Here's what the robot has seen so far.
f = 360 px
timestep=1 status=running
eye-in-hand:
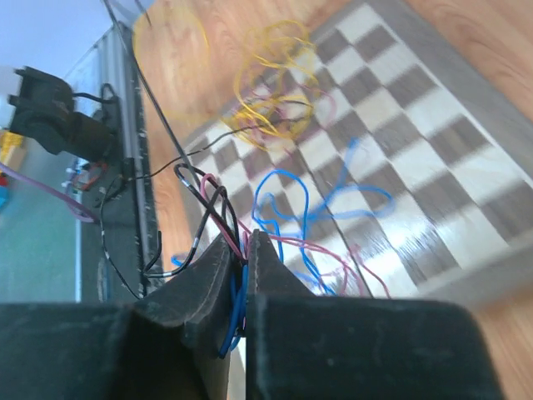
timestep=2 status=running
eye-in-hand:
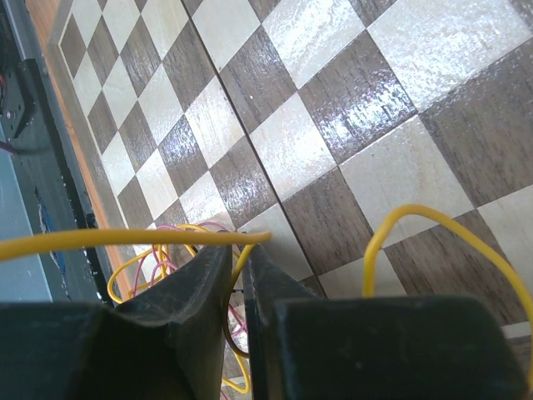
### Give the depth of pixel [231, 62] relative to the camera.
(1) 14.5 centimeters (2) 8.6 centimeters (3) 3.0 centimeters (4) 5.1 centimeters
(1) 14.5 centimeters

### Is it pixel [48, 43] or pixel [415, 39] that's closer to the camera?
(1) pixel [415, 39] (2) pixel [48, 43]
(1) pixel [415, 39]

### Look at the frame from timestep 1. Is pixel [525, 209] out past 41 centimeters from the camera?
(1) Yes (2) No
(2) No

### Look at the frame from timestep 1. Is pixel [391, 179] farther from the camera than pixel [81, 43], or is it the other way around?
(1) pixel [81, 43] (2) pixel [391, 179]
(1) pixel [81, 43]

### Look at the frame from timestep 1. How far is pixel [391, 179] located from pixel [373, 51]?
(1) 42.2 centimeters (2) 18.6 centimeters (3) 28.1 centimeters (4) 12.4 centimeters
(4) 12.4 centimeters

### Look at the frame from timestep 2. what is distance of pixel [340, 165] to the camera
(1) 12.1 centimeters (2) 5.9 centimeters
(1) 12.1 centimeters

